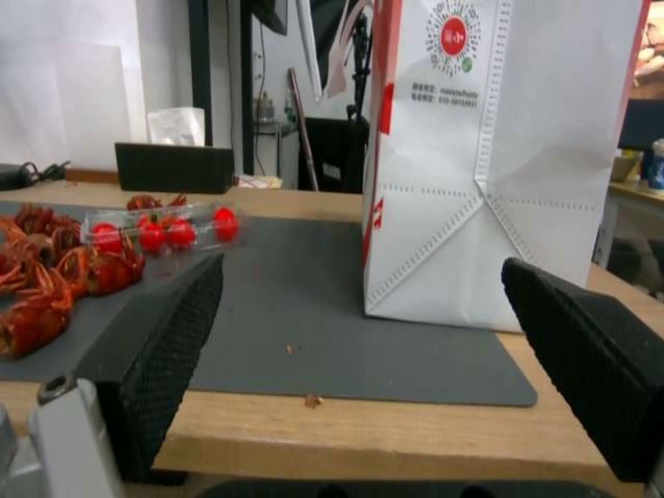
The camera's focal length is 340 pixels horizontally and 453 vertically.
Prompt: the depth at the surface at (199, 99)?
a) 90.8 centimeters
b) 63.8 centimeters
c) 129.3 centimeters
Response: a

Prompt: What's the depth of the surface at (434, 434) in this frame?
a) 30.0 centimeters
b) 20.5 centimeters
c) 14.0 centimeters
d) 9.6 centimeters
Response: b

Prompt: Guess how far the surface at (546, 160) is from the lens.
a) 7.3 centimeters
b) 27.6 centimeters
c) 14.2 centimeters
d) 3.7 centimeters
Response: b

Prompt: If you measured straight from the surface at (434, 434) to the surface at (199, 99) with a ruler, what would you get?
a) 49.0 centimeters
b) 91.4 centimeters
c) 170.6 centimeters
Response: b

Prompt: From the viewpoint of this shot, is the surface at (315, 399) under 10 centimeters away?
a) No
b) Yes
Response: a

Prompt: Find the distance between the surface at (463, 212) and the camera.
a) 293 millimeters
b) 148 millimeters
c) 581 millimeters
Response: a

